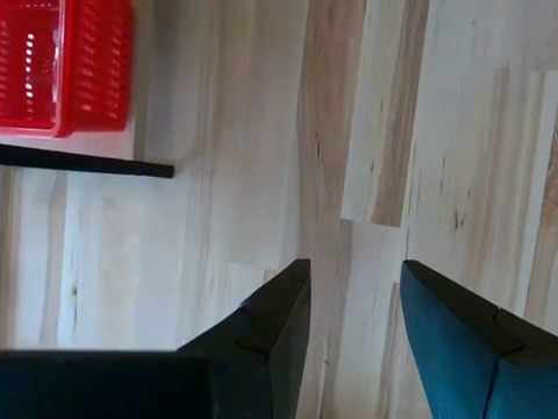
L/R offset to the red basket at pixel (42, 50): Left by 258 mm.
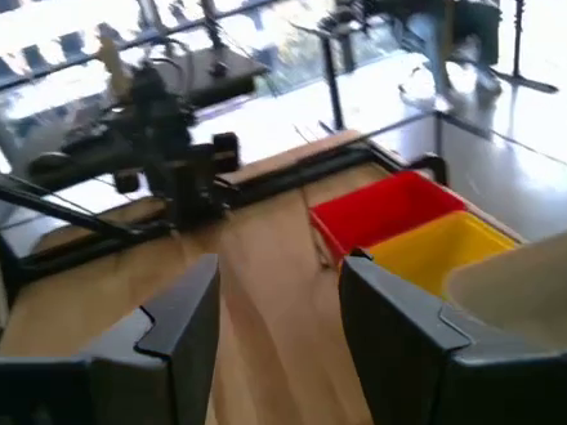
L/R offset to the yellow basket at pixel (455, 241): Right by 225 mm.
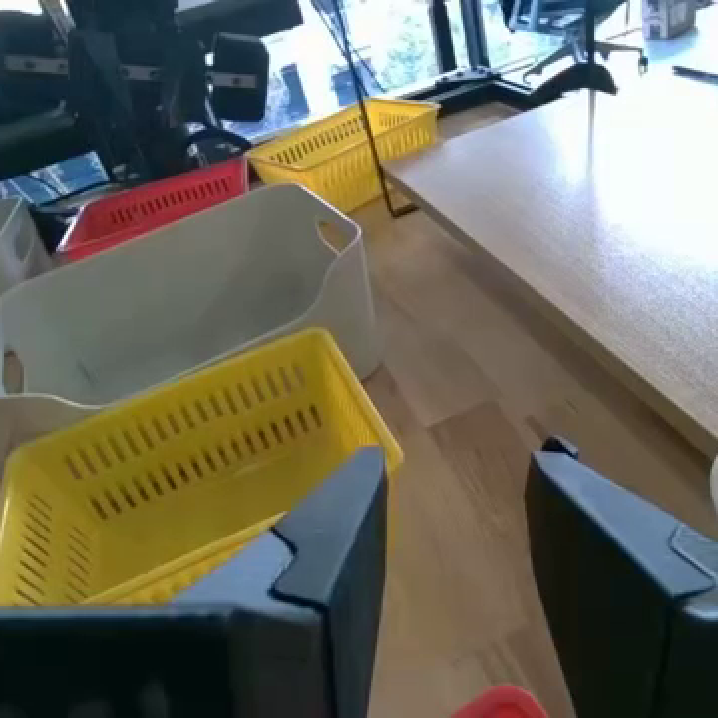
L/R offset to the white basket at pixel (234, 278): Left by 117 mm.
